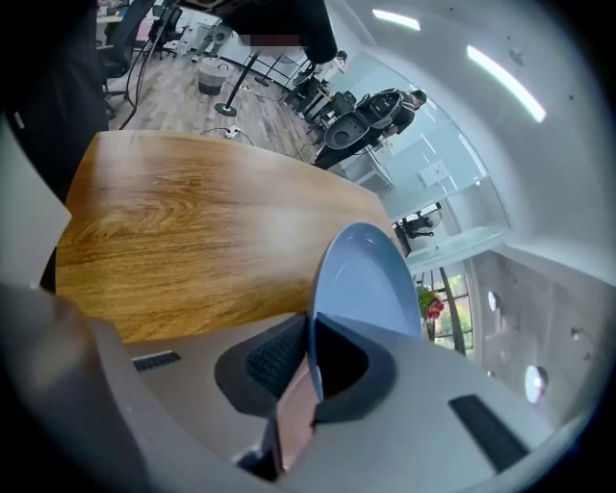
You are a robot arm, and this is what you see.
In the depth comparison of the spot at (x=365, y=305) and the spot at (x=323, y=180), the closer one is the spot at (x=365, y=305).
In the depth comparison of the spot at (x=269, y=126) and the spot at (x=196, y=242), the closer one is the spot at (x=196, y=242).
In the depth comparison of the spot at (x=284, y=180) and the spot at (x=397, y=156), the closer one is the spot at (x=284, y=180).
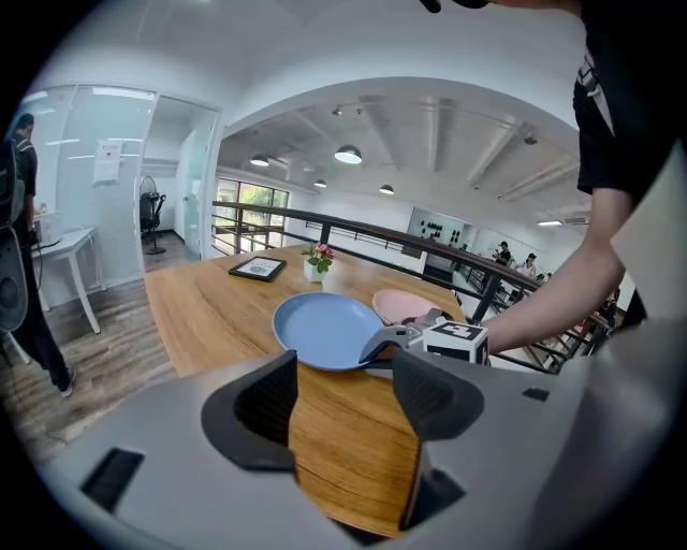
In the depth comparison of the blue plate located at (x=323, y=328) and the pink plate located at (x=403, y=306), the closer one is the blue plate.
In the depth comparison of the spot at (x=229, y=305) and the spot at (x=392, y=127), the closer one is the spot at (x=229, y=305).
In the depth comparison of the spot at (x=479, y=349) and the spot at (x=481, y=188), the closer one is the spot at (x=479, y=349).
